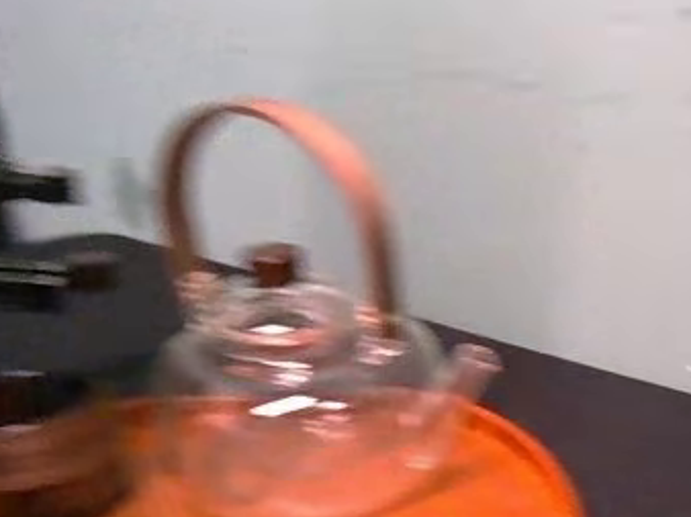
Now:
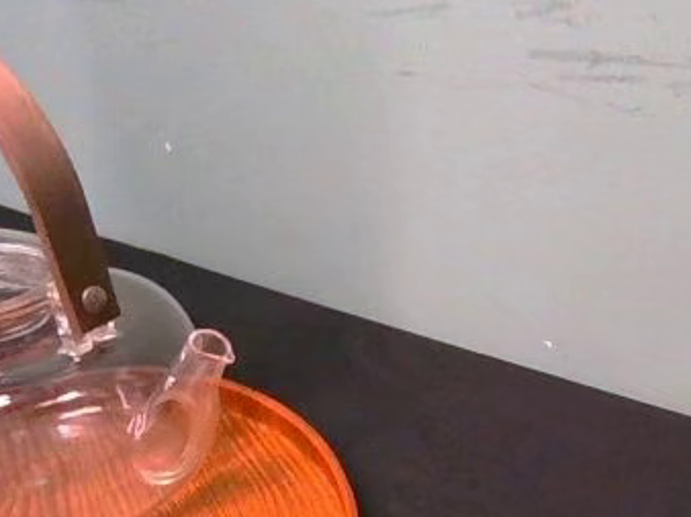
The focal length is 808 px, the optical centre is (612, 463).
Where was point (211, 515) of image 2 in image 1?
[447, 497]
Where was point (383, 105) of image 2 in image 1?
[560, 174]
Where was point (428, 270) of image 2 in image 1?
[588, 309]
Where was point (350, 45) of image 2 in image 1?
[536, 127]
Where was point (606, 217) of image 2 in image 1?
out of view
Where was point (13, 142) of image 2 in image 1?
[354, 209]
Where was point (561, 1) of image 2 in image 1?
out of view
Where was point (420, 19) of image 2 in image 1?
[598, 106]
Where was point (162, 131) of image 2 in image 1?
hidden
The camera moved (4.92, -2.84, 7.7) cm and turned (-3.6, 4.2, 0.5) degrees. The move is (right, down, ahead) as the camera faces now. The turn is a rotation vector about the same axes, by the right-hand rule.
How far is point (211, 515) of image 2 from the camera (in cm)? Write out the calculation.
Same point in image 1: (447, 497)
Lens distortion: small
Without the rotation = (447, 497) rotated by (3.6, -4.2, -0.5) degrees = (384, 448)
Shift in x = 384 − 211 = 173 px
Pixels from centre = 384 − 612 = -228 px
Depth = (focal length × move right − pixels from centre × move ahead) / shift = (808 × 4.92 − (-228) × 7.7) / 173 = (3975.36 − (-1755.6)) / 173 = 5730.96 / 173 = 33.1 cm
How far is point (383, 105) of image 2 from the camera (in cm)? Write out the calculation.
Same point in image 1: (560, 174)
Lens distortion: small
Without the rotation = (560, 174) rotated by (3.6, -4.2, -0.5) degrees = (495, 114)
Shift in x = 495 − 383 = 112 px
Pixels from centre = 495 − 612 = -117 px
Depth = (focal length × move right − pixels from centre × move ahead) / shift = (808 × 4.92 − (-117) × 7.7) / 112 = (3975.36 − (-900.9)) / 112 = 4876.26 / 112 = 43.5 cm
